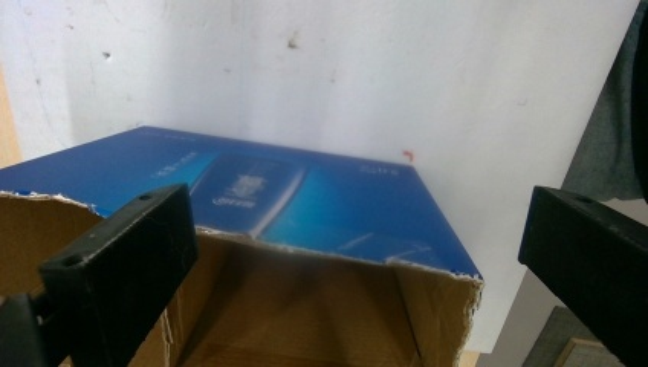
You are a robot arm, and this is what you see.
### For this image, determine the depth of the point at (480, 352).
38.2 cm.

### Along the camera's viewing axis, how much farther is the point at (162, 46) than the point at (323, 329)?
4.2 cm.

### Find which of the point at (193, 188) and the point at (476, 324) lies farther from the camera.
The point at (476, 324).

